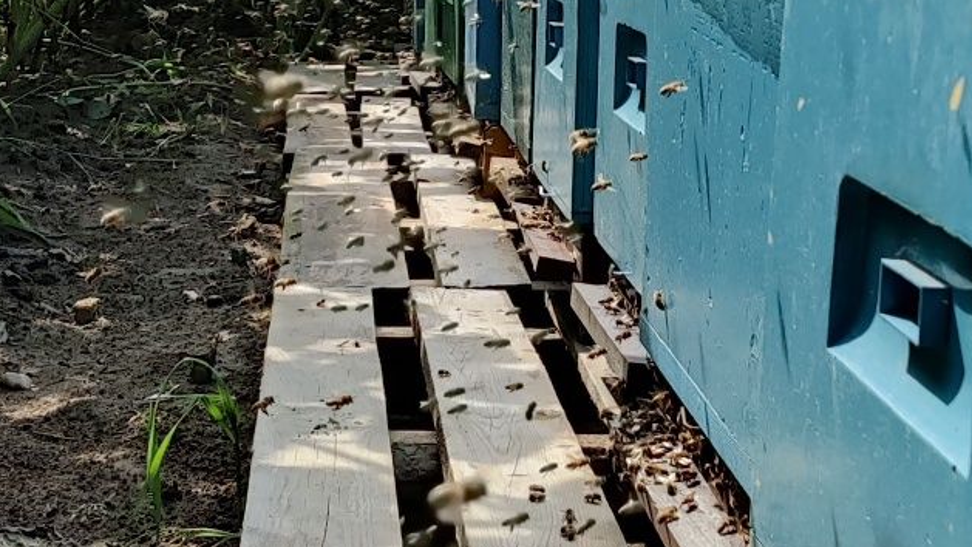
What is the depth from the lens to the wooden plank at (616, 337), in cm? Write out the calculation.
Edge pixels: (577, 281), (639, 393)
Physical size across the view ≈ 19.2 cm
Apparent size = √((639 - 577)² + (393 - 281)²) = 128 px
Focal length ≈ 2070 px
Depth = focal length · physical size / apparent size = 2070 · 19.2 / 128 = 310.5 cm
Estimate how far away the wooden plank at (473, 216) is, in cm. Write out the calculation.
Edge pixels: (444, 154), (485, 287)
Physical size across the view ≈ 27.5 cm
Apparent size = √((485 - 444)² + (287 - 154)²) = 139 px
Depth = focal length · physical size / apparent size = 2070 · 27.5 / 139 = 409.5 cm
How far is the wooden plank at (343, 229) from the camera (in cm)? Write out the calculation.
Edge pixels: (343, 156), (343, 287)
Physical size across the view ≈ 27.5 cm
Apparent size = 287 - 156 = 131 px
Depth = focal length · physical size / apparent size = 2070 · 27.5 / 131 = 434.5 cm
